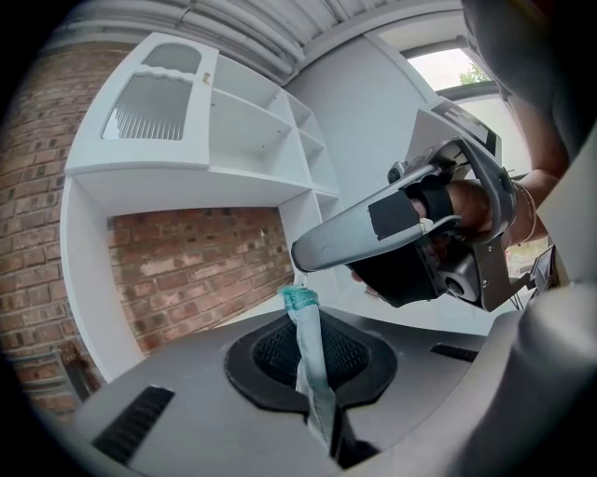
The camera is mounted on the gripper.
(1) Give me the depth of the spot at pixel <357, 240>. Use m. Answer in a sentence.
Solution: In this image, the depth of the spot at pixel <357, 240> is roughly 0.072 m.
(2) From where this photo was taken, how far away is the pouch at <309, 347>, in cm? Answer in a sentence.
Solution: From the viewpoint of this photo, the pouch at <309, 347> is 7.9 cm away.
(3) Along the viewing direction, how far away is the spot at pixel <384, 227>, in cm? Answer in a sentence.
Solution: The camera sees the spot at pixel <384, 227> at a depth of 6.7 cm.
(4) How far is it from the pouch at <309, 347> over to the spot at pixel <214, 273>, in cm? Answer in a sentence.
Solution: In the real scene, the pouch at <309, 347> and the spot at pixel <214, 273> are separated by 55.9 cm, point to point.
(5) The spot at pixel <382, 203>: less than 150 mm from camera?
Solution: yes
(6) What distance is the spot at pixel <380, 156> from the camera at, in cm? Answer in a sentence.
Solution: The spot at pixel <380, 156> lies at roughly 70.9 cm from the camera.
